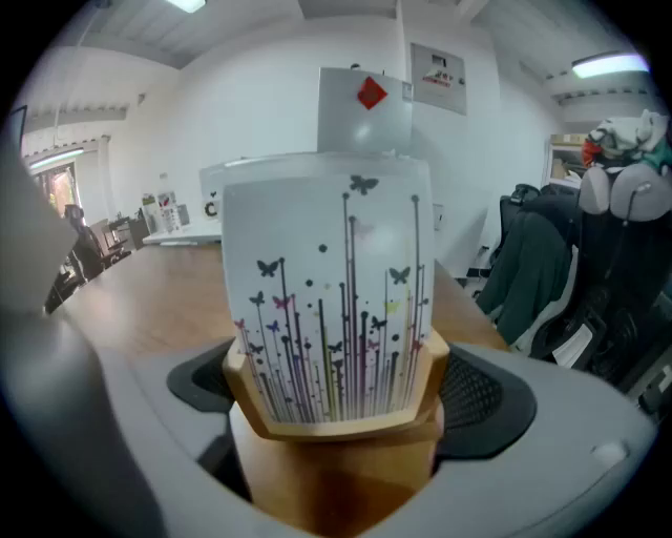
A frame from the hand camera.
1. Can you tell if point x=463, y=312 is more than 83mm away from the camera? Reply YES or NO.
YES
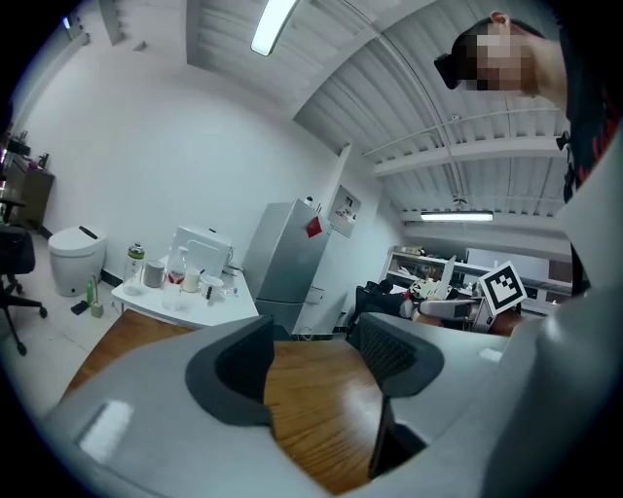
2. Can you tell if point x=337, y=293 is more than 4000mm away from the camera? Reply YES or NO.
NO
